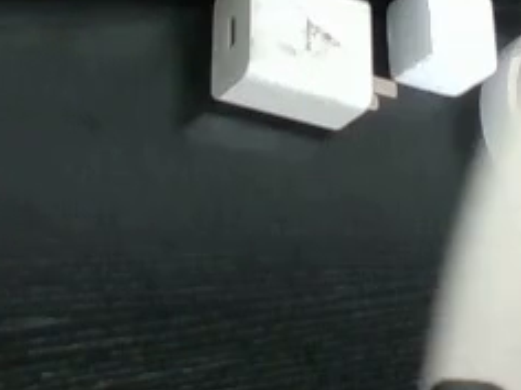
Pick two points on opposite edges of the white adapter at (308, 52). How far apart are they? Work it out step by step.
Real size ≈ 6.2 cm
Edge pixels: (214, 28), (372, 69)
Apparent size = √((372 − 214)² + (69 − 28)²) = 163 px
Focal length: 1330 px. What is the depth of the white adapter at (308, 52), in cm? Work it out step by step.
Depth = focal length × real size / apparent size = 1330 × 6.2 / 163 = 50.6 cm
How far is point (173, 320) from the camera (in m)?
0.458
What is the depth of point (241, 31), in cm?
48.7
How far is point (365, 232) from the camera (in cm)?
51.4
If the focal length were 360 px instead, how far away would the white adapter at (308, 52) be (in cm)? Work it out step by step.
Depth = focal length × real size / apparent size = 360 × 6.2 / 163 = 13.7 cm
